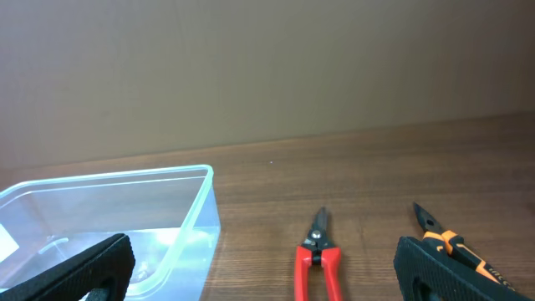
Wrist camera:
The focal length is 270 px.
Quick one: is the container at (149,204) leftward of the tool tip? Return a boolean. True
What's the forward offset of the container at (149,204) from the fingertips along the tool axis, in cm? 23.7cm
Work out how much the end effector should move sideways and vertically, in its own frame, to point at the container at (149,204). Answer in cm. Left by 16.2cm, down by 15.4cm
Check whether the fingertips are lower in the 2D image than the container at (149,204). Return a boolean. True
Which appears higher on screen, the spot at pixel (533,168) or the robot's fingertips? The spot at pixel (533,168)
